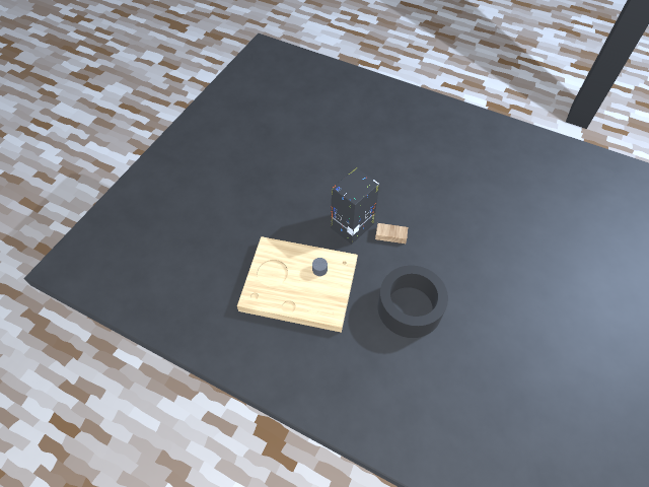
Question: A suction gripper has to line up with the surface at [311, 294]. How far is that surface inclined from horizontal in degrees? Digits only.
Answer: 0

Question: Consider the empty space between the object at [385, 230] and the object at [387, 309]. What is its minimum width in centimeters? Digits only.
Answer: 7.2

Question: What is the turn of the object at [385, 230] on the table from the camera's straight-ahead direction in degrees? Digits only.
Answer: 80

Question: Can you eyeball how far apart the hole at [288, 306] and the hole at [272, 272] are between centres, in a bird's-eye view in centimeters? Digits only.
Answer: 7.0

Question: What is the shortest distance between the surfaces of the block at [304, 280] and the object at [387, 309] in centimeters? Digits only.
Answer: 4.9

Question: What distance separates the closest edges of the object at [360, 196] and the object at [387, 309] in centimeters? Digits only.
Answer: 10.2

